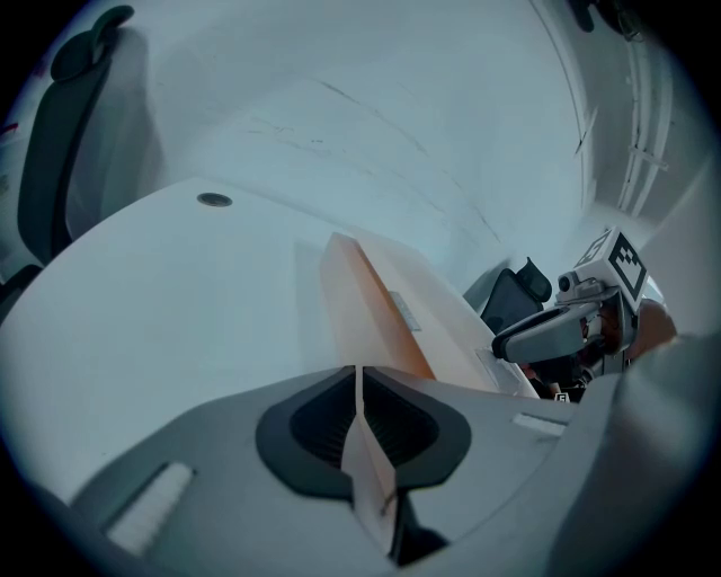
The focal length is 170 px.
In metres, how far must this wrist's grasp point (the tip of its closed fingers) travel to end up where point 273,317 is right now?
0.117

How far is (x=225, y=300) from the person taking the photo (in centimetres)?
14.8

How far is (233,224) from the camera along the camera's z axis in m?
0.231

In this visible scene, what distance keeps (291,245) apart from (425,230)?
1.623ft

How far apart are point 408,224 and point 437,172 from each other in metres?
0.197

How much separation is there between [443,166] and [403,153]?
152 millimetres

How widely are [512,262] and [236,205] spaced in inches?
58.08

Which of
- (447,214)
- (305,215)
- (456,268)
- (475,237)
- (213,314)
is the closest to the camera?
(213,314)

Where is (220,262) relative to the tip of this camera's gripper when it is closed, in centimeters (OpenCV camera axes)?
(-17.8, -8.2, 6.2)

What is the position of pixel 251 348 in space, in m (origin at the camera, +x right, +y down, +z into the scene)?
(-0.097, 0.057, 0.133)

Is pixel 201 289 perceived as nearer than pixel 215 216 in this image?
Yes

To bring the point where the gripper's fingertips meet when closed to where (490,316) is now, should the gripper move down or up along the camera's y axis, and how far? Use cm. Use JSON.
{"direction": "down", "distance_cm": 13.0}

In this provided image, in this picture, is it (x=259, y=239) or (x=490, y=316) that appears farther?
(x=490, y=316)

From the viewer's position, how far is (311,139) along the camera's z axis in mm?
321

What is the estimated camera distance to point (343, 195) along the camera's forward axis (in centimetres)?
43.4

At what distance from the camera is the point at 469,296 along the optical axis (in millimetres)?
1028

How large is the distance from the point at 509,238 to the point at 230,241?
122.0 centimetres

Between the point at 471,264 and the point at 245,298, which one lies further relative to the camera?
the point at 471,264

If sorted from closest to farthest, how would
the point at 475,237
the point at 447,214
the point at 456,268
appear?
the point at 447,214
the point at 475,237
the point at 456,268

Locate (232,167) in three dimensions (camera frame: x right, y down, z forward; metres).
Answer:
(-0.304, -0.283, 0.300)

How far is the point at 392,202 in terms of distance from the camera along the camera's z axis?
0.488m

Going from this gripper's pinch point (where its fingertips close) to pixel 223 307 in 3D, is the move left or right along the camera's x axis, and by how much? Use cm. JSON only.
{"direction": "left", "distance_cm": 14.3}

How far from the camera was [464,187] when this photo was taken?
1.677ft

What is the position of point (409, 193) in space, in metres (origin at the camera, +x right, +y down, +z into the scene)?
(0.156, -0.289, 0.482)

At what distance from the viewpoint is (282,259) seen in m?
0.240

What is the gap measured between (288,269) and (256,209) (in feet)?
0.636

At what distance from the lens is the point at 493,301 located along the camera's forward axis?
842 millimetres
